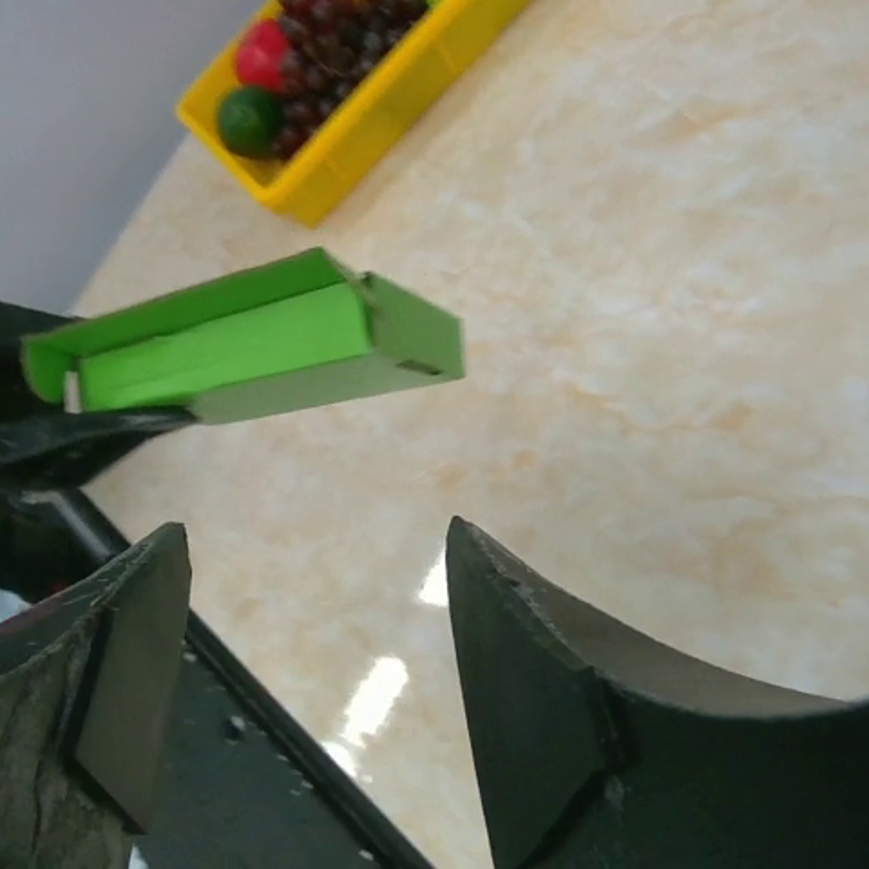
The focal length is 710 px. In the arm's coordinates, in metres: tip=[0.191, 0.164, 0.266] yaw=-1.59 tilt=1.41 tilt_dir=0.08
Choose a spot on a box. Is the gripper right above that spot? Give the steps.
Box: at (265, 344)
Where the gripper would land: (616, 703)
Error right in the image ≈ -0.039 m
Error up in the image ≈ 0.082 m
Image right, in the arm's axes = (cos(yaw), sin(yaw)) = (cos(-1.59), sin(-1.59)) = (-0.019, -1.000)
Image up, in the arm's axes = (-sin(yaw), cos(yaw)) = (1.000, -0.019)
Move = error right · image right + error up · image up = -0.039 · (-0.019, -1.000) + 0.082 · (1.000, -0.019) = (0.083, 0.037) m
Target = tip + move = (0.191, 0.164) + (0.083, 0.037) = (0.274, 0.201) m
Length of the move = √(0.083² + 0.037²) = 0.091 m
Lined up (within 0.02 m)? 0.091 ≥ 0.02, so no
